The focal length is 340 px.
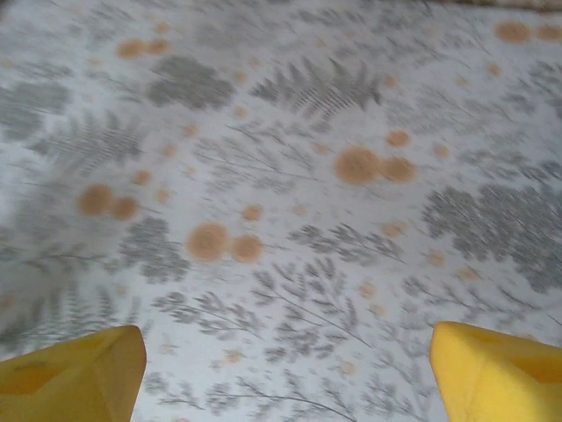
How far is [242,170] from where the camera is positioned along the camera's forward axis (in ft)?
1.233

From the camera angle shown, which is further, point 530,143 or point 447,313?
point 530,143

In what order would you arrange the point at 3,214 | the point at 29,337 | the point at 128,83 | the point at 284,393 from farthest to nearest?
the point at 128,83 > the point at 3,214 > the point at 29,337 > the point at 284,393

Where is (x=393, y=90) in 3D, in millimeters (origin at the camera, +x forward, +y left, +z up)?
(398, -128, 140)

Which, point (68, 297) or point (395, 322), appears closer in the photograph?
point (395, 322)

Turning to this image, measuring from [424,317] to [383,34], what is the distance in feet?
1.146

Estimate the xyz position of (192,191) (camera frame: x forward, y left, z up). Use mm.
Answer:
(372, 99, 21)

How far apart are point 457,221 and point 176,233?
0.906ft

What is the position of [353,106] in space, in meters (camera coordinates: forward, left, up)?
(0.394, -0.080, 0.119)

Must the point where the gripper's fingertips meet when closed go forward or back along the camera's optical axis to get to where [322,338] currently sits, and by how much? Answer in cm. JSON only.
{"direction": "forward", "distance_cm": 20.1}

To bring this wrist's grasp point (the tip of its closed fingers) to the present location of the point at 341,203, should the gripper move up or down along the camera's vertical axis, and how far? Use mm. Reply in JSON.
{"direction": "up", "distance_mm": 43}

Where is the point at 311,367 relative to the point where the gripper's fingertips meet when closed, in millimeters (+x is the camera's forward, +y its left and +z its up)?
(192, -22, -96)

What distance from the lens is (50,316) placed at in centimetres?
33.2

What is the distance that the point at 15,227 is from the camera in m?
0.380

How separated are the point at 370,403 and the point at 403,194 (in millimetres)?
190

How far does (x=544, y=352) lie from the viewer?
0.236ft

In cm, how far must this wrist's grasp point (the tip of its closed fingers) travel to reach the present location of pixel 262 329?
22.2

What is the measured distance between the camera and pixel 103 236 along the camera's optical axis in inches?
14.24

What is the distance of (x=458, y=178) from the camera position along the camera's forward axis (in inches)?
13.45

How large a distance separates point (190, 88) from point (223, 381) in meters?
0.342

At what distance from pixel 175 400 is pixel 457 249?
281mm

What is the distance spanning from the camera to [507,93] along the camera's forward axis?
1.237 ft

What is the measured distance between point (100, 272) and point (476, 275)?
358mm

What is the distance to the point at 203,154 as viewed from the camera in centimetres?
39.1

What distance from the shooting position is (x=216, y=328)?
1.011 ft

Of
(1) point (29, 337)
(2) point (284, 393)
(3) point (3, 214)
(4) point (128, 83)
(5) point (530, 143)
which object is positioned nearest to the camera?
(2) point (284, 393)

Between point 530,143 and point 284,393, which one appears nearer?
point 284,393
